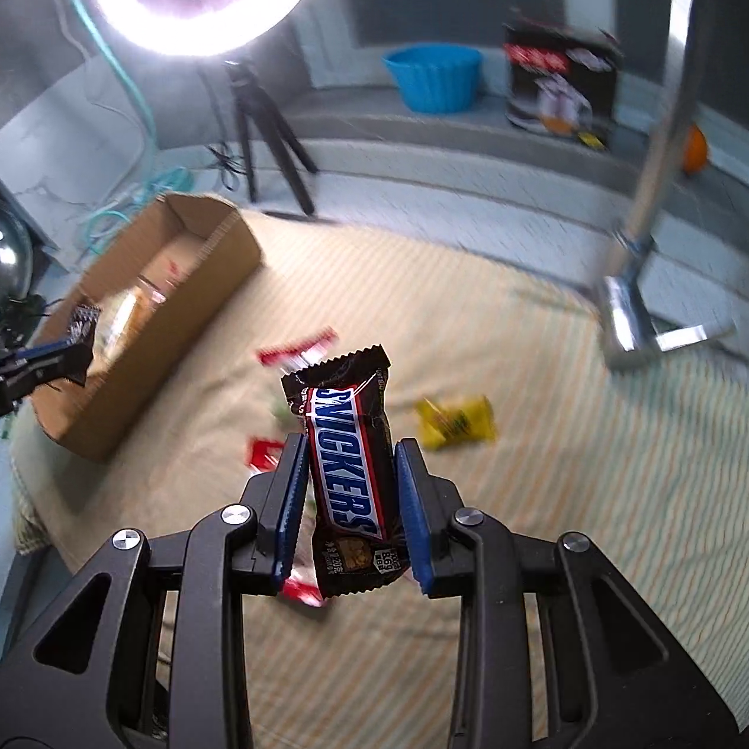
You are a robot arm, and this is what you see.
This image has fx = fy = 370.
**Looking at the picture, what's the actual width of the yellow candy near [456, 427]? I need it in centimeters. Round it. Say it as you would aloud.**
three centimetres

